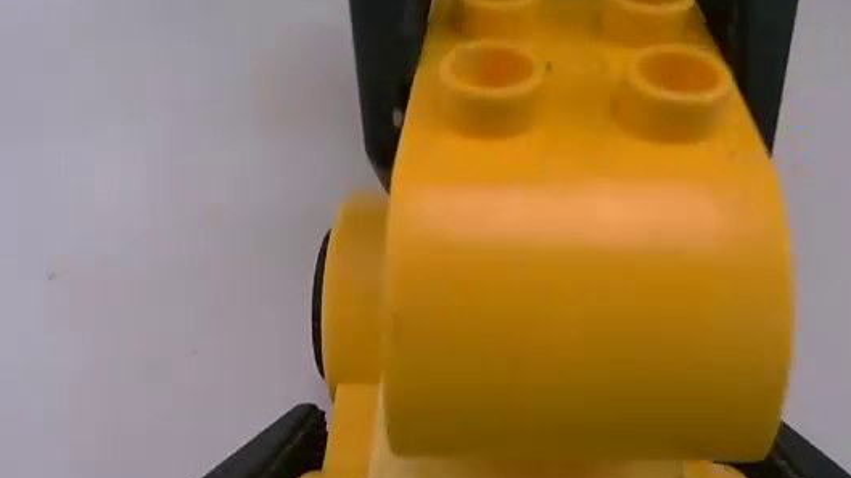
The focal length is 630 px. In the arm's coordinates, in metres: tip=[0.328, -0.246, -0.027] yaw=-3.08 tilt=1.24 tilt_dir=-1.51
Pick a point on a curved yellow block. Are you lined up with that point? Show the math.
Curved yellow block: pixel (589, 319)
Going straight down, the gripper lands at: (523, 436)
Error right in the picture ≈ 0.006 m
Error up in the picture ≈ -0.012 m, after correcting for the viewing angle (in raw pixels, the point is above the landing spot)
Picture right, in the arm's axes = (cos(yaw), sin(yaw)) = (cos(-3.08), sin(-3.08)) = (-0.998, -0.062)
Picture up, in the arm's axes = (-sin(yaw), cos(yaw)) = (0.062, -0.998)
Move = error right * picture right + error up * picture up = 0.006 * (-0.998, -0.062) + (-0.012) * (0.062, -0.998) = (-0.007, 0.012) m
New position = tip + move = (0.328, -0.246) + (-0.007, 0.012) = (0.321, -0.234) m
Distance to move = sqrt((-0.007)^2 + 0.012^2) = 0.014 m
Lined up (within 0.02 m)? 0.014 < 0.02, so yes
